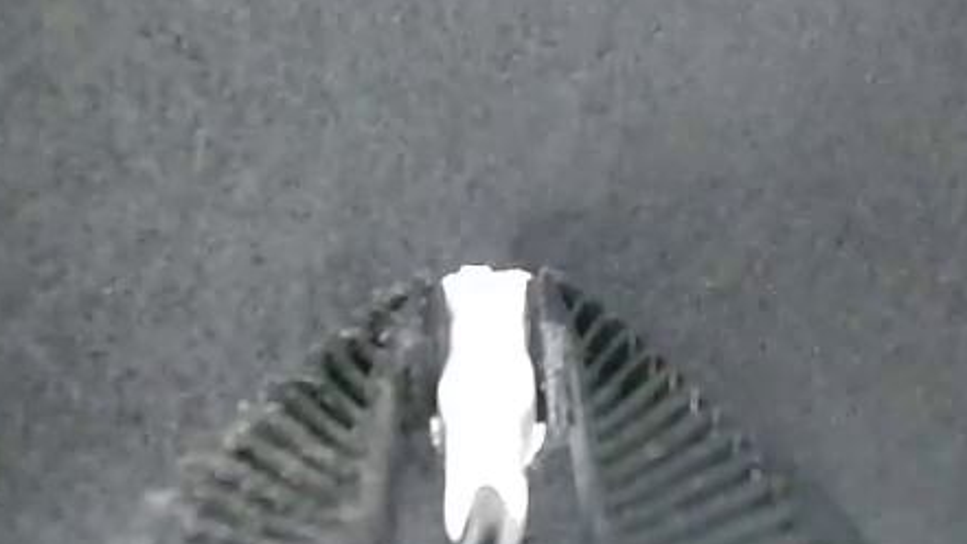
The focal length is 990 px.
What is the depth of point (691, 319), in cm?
13.8
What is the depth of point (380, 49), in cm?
13.2
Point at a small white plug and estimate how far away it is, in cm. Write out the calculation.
Position in the image: (483, 400)
Endpoints: (437, 411), (536, 411)
Apparent size = 536 − 437 = 99 px
Actual size ≈ 1.1 cm
Distance = focal length × actual size / apparent size = 990 × 1.1 / 99 = 11.0 cm
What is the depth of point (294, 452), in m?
0.094
